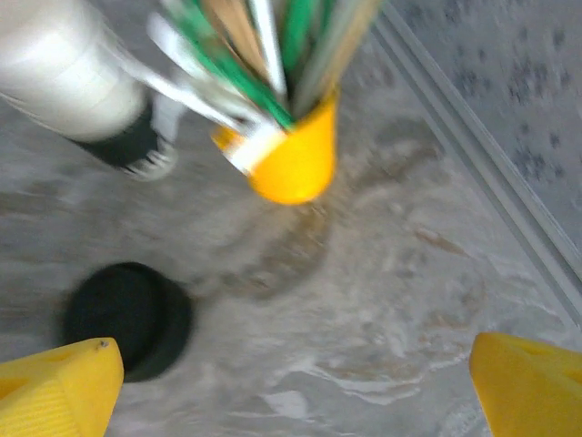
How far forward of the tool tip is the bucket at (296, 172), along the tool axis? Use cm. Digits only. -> 20.6
